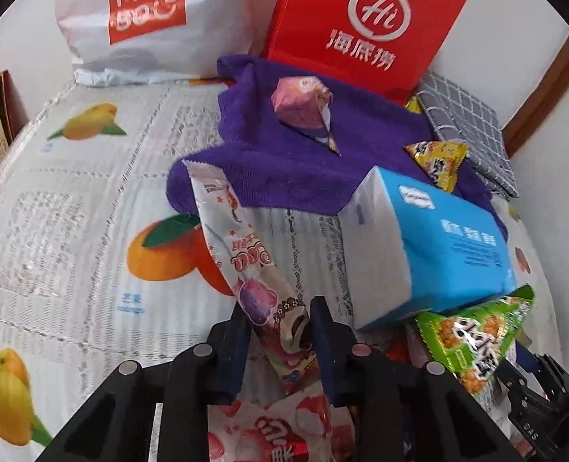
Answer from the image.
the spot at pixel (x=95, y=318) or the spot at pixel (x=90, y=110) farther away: the spot at pixel (x=90, y=110)
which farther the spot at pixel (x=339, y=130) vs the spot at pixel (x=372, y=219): the spot at pixel (x=339, y=130)
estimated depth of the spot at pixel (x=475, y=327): 0.11 m
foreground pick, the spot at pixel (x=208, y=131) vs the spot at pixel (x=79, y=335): the spot at pixel (x=79, y=335)
